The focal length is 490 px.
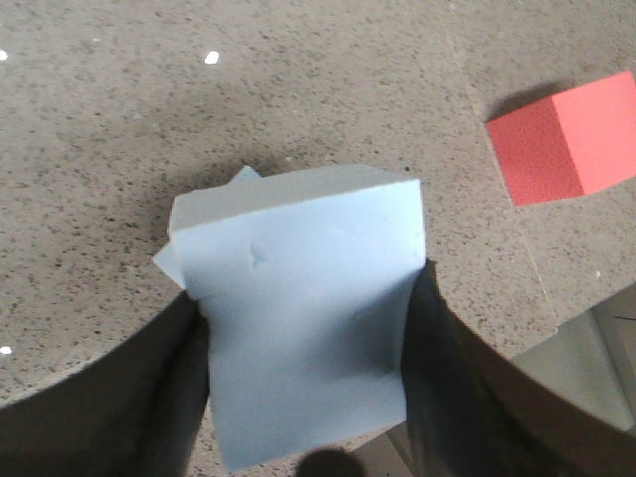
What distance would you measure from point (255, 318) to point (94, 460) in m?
0.05

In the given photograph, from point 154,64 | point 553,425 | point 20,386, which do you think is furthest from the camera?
point 154,64

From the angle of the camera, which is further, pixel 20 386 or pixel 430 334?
pixel 20 386

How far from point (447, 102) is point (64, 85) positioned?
0.750 ft

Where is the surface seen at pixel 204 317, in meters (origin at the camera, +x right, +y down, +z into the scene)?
(-0.025, 0.022, 0.106)

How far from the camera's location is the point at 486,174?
1.071 ft

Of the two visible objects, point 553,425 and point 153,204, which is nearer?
point 553,425

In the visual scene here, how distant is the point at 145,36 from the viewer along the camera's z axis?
0.27m

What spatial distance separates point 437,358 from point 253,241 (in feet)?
0.15

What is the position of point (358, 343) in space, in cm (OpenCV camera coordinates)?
(0.9, 3.1, 11.8)

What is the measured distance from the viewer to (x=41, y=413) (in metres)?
0.07

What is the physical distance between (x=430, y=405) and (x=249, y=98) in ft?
0.74

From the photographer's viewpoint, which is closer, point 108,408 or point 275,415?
point 108,408

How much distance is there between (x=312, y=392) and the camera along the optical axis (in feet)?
0.39

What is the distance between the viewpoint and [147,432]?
7.6 centimetres

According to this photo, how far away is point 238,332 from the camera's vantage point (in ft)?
0.36

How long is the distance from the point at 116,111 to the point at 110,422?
9.05 inches

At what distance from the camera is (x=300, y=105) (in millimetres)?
295

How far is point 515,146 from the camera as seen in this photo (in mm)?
310

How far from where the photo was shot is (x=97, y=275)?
255 millimetres

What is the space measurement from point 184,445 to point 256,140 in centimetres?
21.0

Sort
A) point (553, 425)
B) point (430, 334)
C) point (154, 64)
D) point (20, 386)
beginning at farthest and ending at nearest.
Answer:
point (154, 64), point (20, 386), point (430, 334), point (553, 425)

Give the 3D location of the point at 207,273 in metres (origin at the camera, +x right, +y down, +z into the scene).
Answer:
(-0.024, 0.012, 0.104)
